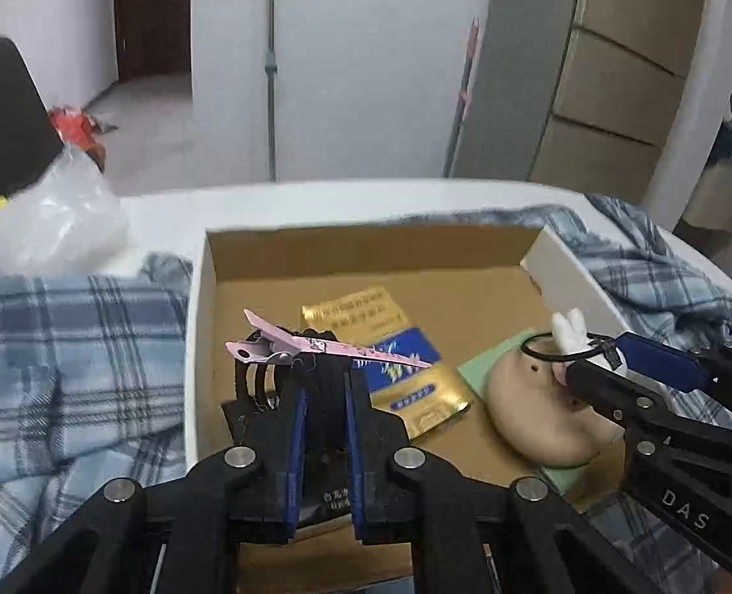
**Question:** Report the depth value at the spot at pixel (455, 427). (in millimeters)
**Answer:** It's roughly 194 mm from the lens.

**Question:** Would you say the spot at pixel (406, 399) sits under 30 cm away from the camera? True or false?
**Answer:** True.

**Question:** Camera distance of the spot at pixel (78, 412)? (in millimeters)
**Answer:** The camera is 138 mm from the spot at pixel (78, 412).

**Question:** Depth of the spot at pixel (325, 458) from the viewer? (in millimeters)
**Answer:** Around 145 mm.

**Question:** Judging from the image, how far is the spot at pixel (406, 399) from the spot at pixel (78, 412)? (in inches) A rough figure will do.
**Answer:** 6 in or so.

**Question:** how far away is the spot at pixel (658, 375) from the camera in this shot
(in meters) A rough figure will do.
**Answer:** The depth is 0.16 m.

